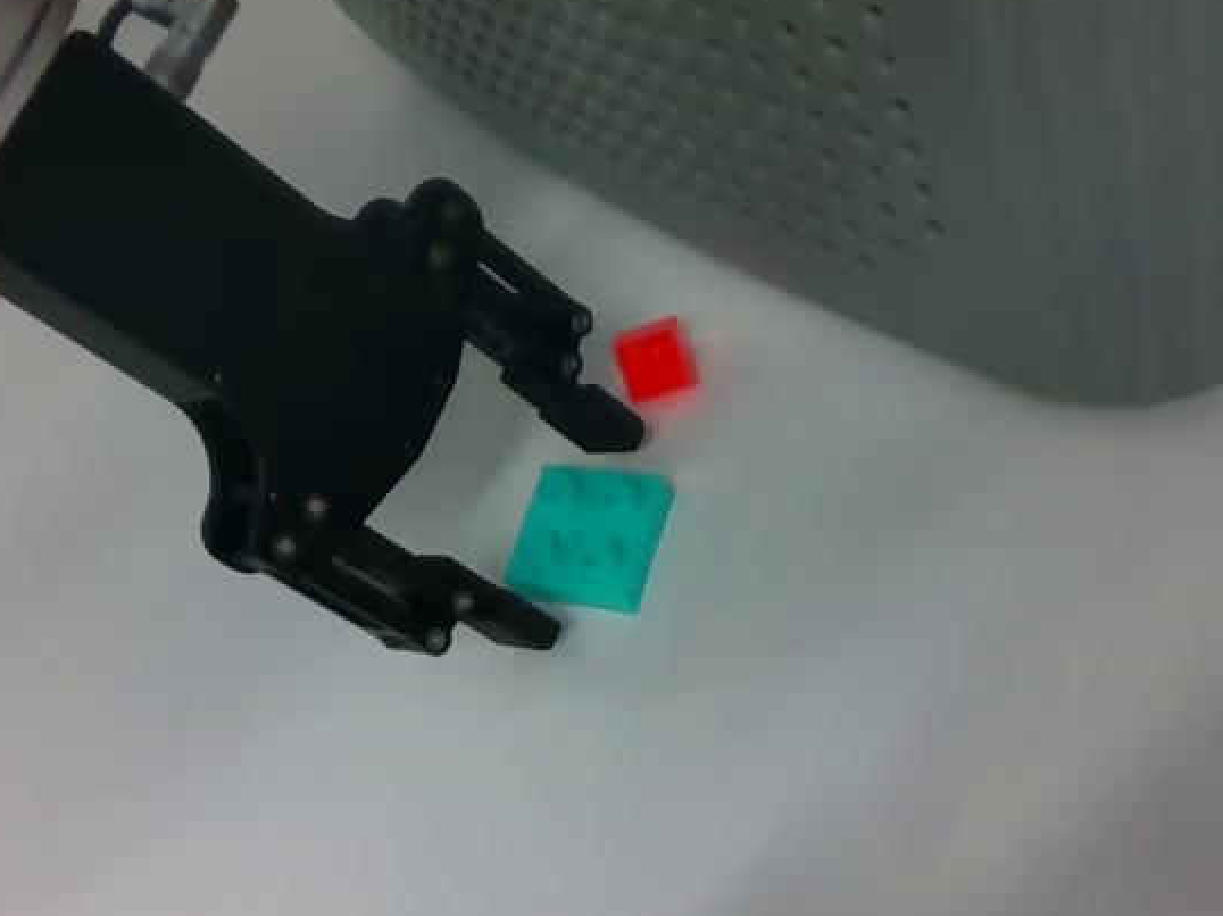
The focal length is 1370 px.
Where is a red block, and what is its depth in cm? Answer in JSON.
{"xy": [655, 357], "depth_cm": 32.6}
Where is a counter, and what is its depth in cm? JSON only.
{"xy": [860, 812], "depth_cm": 26.5}
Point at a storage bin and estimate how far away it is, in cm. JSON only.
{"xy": [860, 130], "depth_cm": 24.2}
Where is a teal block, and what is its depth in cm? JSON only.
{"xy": [589, 533], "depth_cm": 31.1}
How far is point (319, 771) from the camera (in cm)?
32.4
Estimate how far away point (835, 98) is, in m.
0.237
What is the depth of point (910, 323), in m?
0.290
